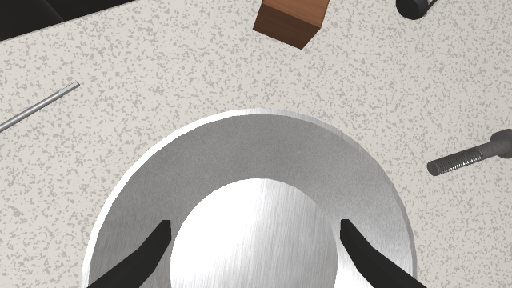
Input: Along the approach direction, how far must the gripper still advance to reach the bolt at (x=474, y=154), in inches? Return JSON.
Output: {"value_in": 1.9}
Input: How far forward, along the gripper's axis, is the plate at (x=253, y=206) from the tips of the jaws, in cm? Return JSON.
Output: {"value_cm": 2.5}
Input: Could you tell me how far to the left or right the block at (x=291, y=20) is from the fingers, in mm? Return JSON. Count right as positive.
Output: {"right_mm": 19}
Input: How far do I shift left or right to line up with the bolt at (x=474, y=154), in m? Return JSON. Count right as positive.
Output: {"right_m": 0.140}
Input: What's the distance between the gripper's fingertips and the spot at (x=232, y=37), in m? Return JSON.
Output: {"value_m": 0.113}
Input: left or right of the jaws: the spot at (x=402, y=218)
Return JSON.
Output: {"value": "right"}
